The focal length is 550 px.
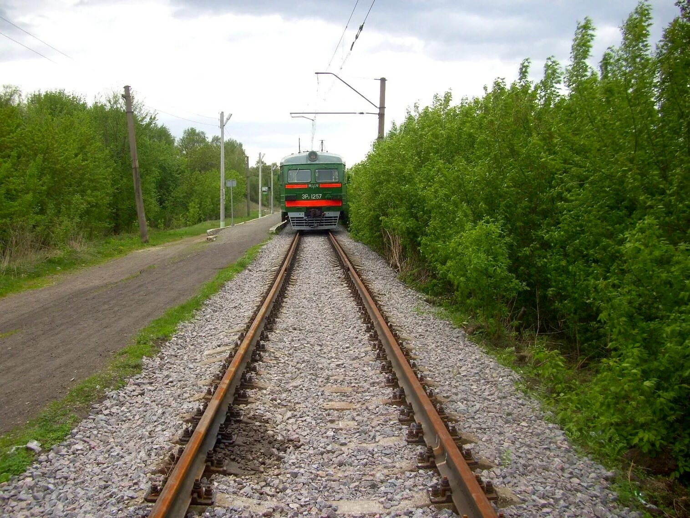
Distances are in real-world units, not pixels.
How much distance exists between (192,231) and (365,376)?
90.0 ft

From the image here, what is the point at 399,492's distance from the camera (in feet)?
11.2

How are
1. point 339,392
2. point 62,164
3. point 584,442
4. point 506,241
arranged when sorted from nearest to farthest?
point 584,442, point 339,392, point 506,241, point 62,164

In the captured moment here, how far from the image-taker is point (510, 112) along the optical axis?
7695 mm

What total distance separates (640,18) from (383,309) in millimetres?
5317

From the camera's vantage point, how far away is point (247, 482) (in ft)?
11.8

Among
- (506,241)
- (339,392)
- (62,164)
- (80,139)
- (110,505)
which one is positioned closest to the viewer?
(110,505)

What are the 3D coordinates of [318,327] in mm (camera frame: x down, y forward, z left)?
(971, 7812, 372)

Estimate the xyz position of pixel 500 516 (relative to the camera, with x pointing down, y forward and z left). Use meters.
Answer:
(1.39, 2.97, -0.84)

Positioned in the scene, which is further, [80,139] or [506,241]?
[80,139]

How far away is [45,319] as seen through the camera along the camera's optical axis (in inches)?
363

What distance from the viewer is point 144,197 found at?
33.8 meters

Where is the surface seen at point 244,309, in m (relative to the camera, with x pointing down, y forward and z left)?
(0.84, 9.13, 1.67)

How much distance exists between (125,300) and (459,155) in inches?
276

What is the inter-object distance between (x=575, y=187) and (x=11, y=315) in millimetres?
9377

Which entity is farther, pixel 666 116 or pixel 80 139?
pixel 80 139

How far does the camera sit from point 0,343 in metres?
7.63

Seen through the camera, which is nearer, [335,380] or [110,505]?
[110,505]

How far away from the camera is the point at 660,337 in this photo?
3693mm

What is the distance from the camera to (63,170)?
1958 centimetres

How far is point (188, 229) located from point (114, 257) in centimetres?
1427

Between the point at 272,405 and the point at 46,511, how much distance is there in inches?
78.8

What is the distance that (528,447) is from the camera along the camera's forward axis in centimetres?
405
